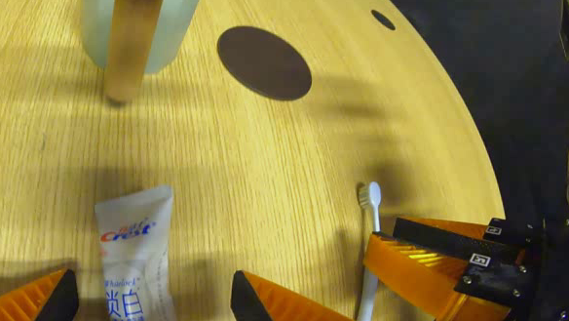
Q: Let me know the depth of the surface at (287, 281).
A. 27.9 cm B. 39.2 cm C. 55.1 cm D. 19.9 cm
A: D
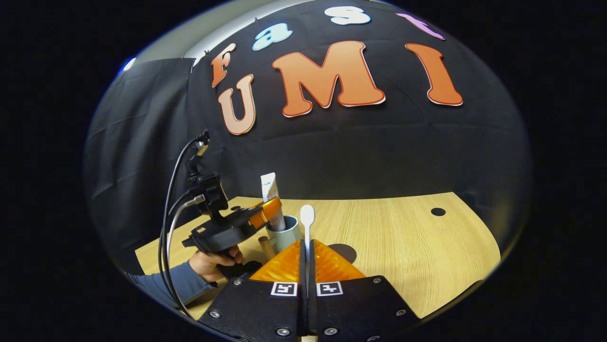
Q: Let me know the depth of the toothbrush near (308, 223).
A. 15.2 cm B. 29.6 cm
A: A
